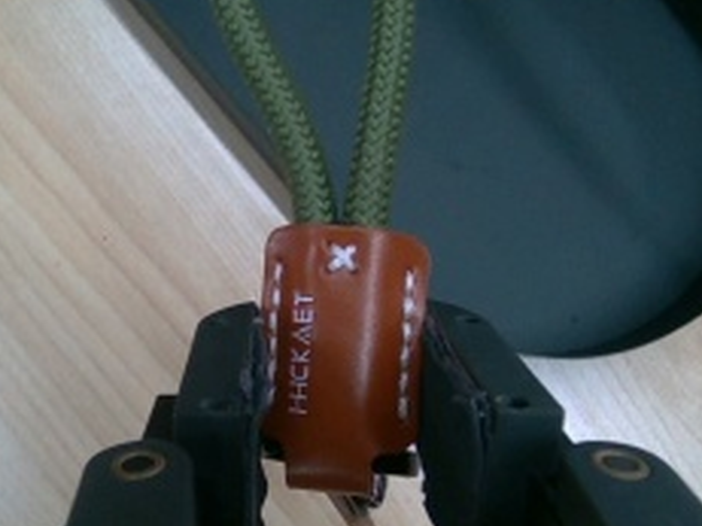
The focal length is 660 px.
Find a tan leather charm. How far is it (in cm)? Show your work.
Pixel: (347, 272)
Endpoints: (331, 489), (349, 226)
Apparent span = √((349 - 331)² + (489 - 226)²) = 264 px
True span ≈ 3.7 cm
Distance = focal length · true span / apparent span = 660 · 3.7 / 264 = 9.2 cm
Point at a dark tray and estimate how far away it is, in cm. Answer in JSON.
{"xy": [606, 144], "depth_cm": 23.2}
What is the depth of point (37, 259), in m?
0.23
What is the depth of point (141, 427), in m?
0.23
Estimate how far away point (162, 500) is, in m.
0.07
